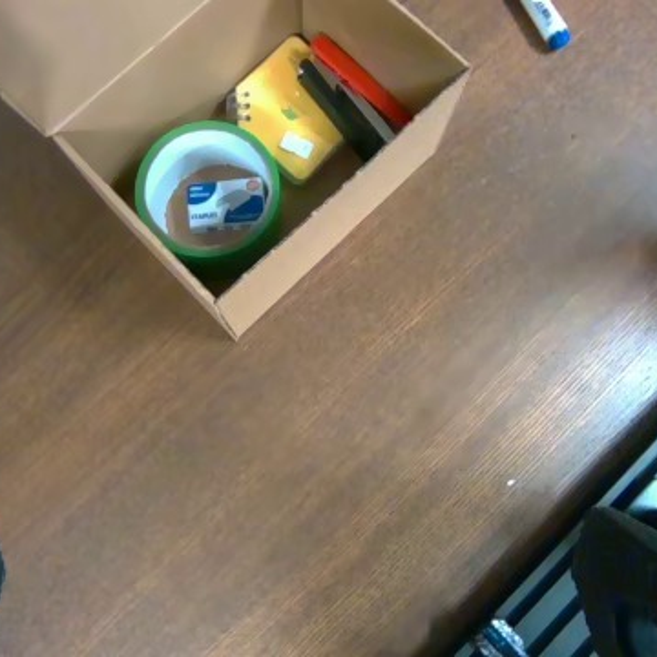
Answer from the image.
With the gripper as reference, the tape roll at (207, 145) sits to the left.
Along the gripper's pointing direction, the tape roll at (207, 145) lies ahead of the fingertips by 33 centimetres.
